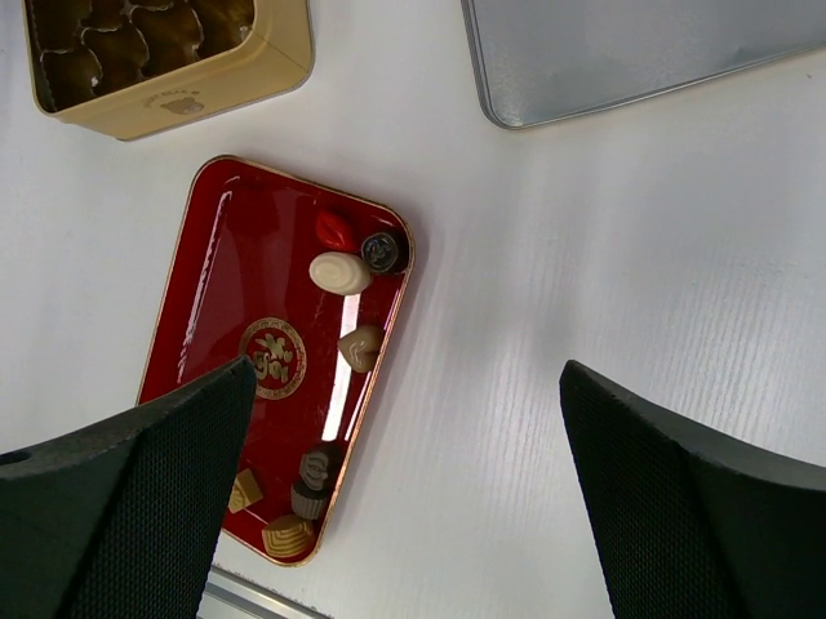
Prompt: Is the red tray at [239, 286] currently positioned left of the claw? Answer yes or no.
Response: Yes

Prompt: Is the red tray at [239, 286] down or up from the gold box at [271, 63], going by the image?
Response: Down

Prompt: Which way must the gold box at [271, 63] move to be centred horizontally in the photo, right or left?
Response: Right

